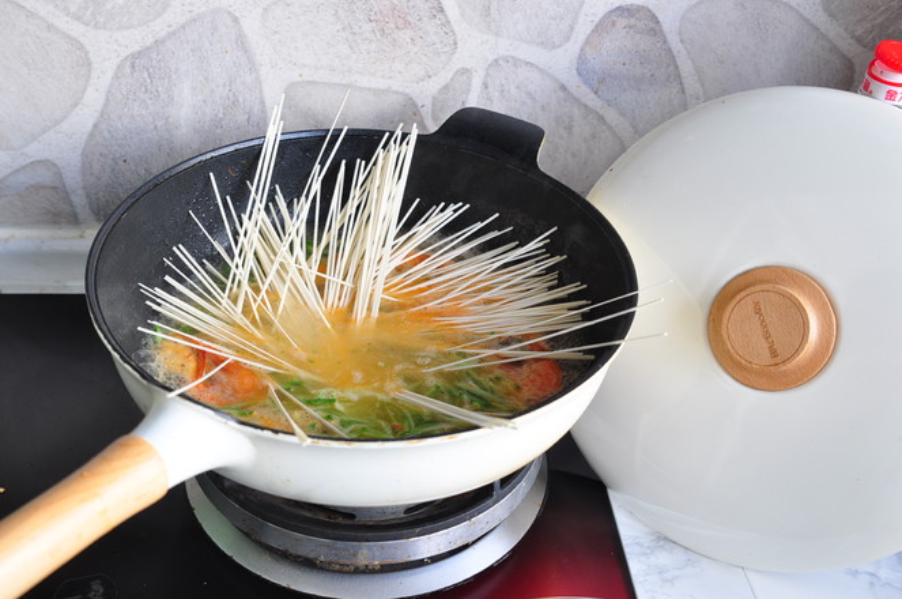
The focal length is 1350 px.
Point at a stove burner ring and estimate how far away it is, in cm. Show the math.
Location: (369, 523)
Edges: (236, 526), (519, 504)
Span in the image = sqrt((519 - 236)**2 + (526 - 504)**2) = 284 px
Actual span ~ 16.3 cm
Distance from the camera = focal length * actual span / span in the image = 1350 * 16.3 / 284 = 77.5 cm
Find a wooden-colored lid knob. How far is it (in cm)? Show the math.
Location: (772, 328)
Edges: (708, 320), (836, 335)
Span in the image = sqrt((836 - 708)**2 + (335 - 320)**2) = 129 px
Actual span ~ 7.2 cm
Distance from the camera = focal length * actual span / span in the image = 1350 * 7.2 / 129 = 75.3 cm
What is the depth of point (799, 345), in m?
0.748
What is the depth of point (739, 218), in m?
0.782
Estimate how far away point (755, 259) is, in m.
0.773
